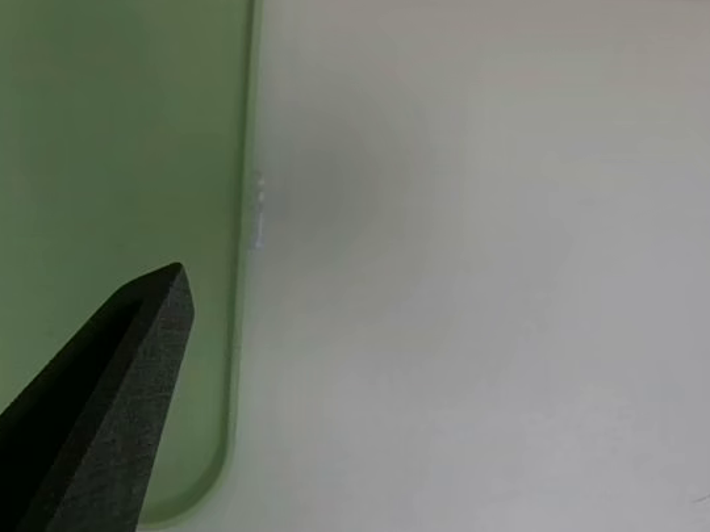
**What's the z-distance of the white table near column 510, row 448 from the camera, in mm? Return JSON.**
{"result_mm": 336}

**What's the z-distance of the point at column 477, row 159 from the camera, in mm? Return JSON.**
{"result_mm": 350}

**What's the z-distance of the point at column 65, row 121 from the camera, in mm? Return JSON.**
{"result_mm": 351}

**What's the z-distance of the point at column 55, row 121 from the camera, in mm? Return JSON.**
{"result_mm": 351}

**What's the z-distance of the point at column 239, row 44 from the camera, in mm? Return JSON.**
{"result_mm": 355}

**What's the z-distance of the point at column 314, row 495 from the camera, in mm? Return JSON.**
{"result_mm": 335}

